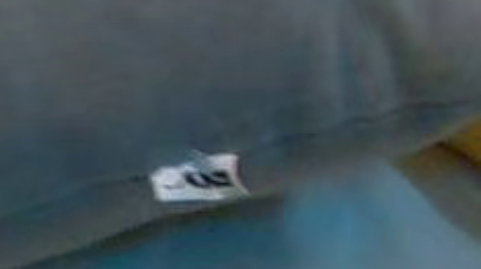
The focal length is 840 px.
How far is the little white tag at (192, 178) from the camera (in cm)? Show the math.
True span ≈ 2.3 cm
Opposite edges: (151, 180), (237, 176)
Span in pixels = √((237 − 151)² + (180 − 176)²) = 86 px
Depth = focal length × true span ÷ span in pixels = 840 × 2.3 ÷ 86 = 22.5 cm
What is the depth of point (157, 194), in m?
0.225
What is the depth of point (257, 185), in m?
0.232
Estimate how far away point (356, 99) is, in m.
0.216
